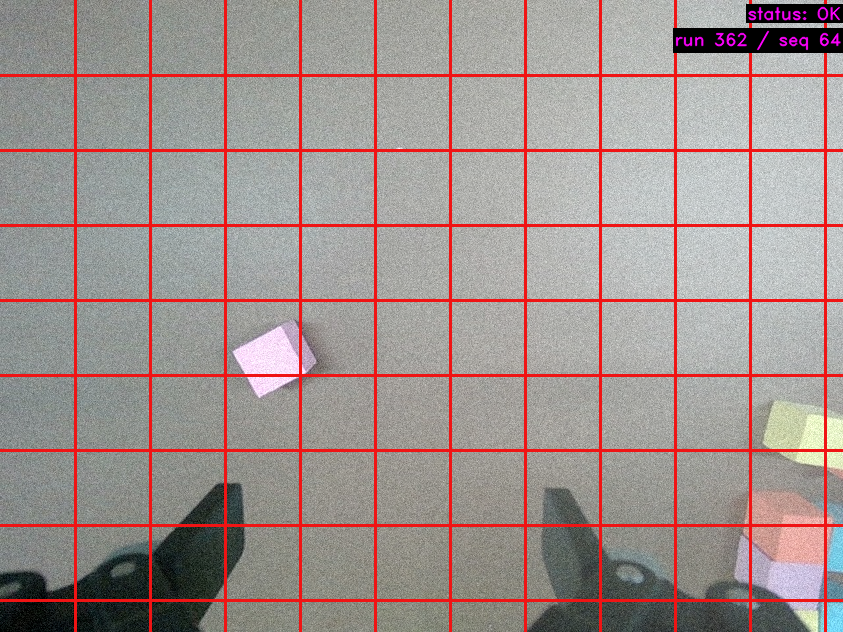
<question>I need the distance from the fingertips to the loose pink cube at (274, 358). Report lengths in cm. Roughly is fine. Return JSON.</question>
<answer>{"value_cm": 43}</answer>
